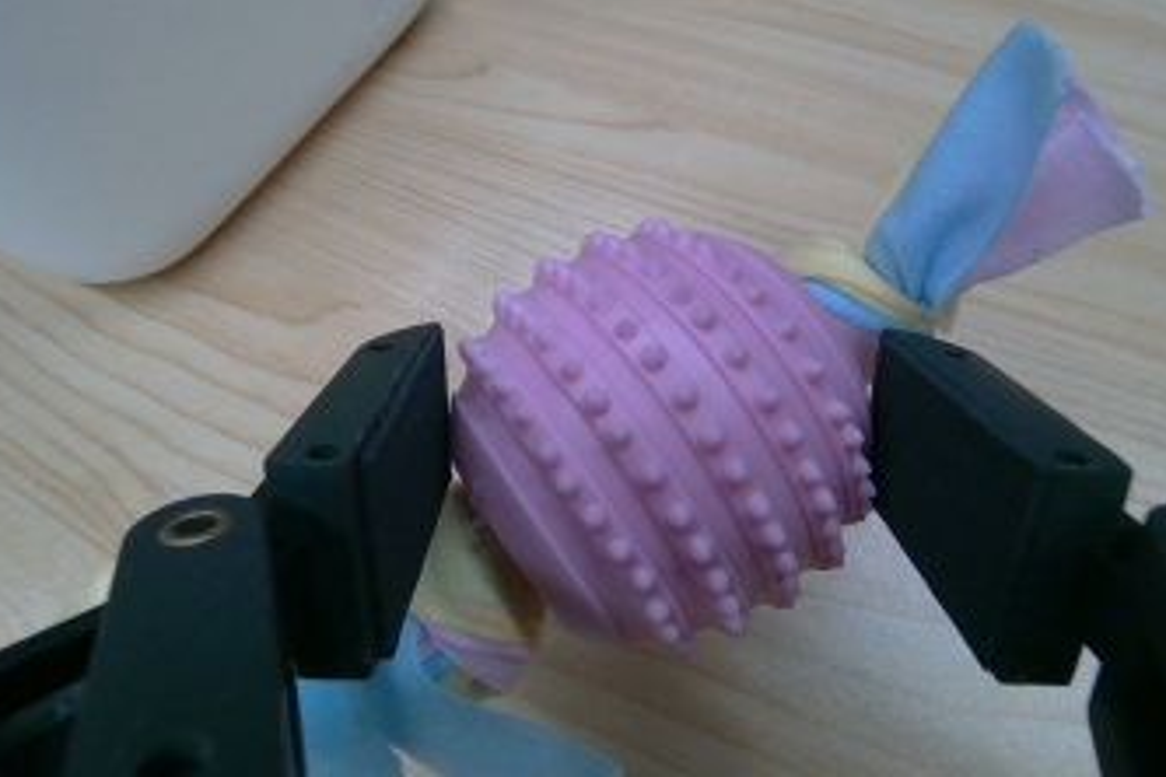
How wide is the pink knobbed ball at pixel column 663, row 393 from the gripper's point of view?

4.7 centimeters

Camera distance of the pink knobbed ball at pixel column 663, row 393?

8.3 centimeters

